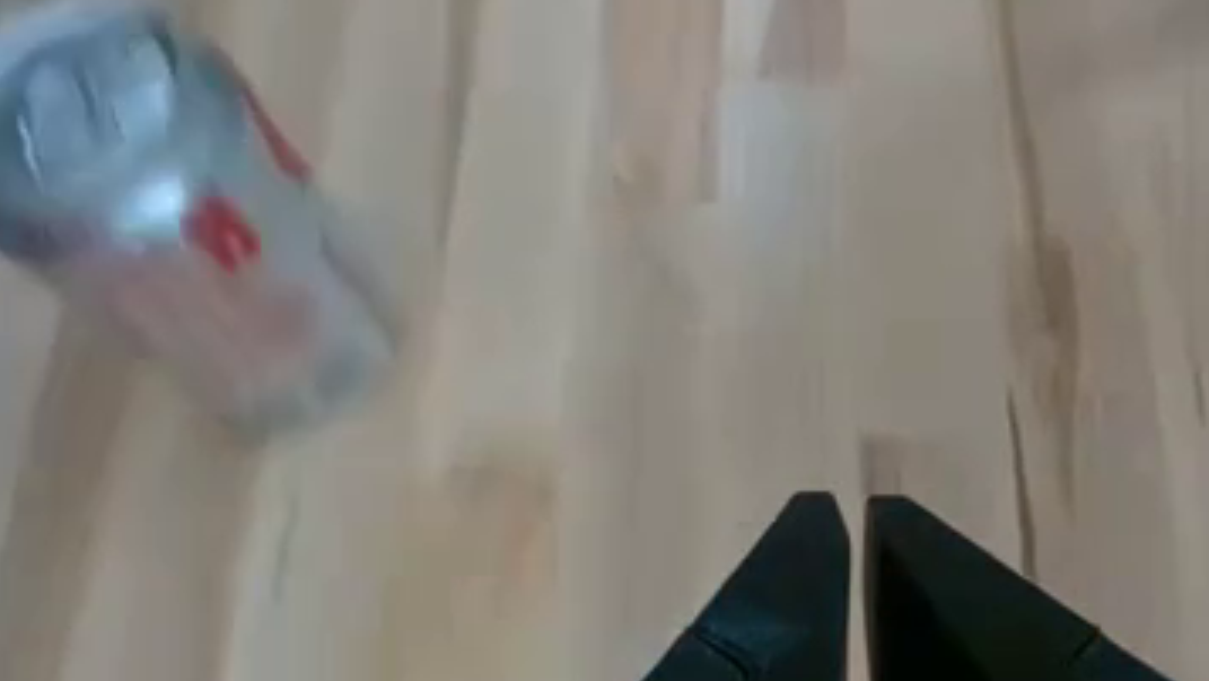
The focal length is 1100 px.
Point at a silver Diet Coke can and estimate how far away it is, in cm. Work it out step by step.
Location: (123, 167)
Opposite edges: (93, 311), (252, 100)
Size in pixels = √((252 - 93)² + (311 - 100)²) = 264 px
True size ≈ 6.0 cm
Depth = focal length × true size / size in pixels = 1100 × 6.0 / 264 = 25.0 cm
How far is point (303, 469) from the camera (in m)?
0.325
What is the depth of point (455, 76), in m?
0.381
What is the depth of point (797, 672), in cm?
6.9
